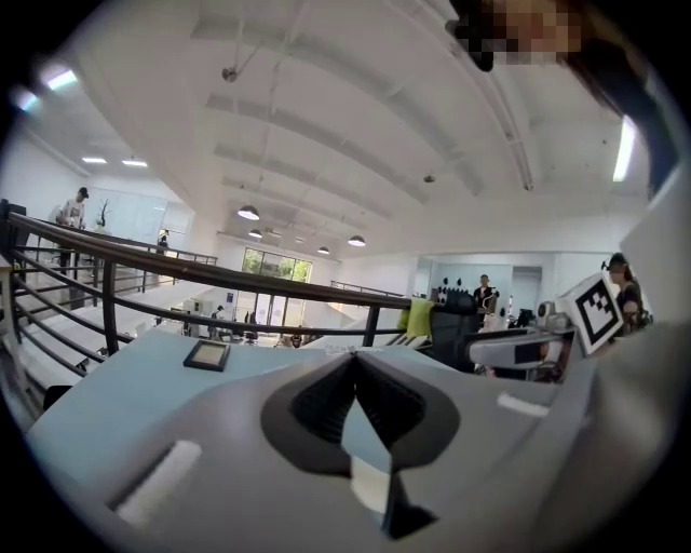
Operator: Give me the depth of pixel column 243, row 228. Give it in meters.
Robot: about 5.41 m
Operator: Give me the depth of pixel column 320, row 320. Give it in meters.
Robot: about 6.37 m
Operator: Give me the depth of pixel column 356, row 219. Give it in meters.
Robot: about 5.77 m
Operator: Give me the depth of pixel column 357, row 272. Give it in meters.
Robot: about 6.14 m
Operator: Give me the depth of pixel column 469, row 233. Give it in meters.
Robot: about 3.25 m
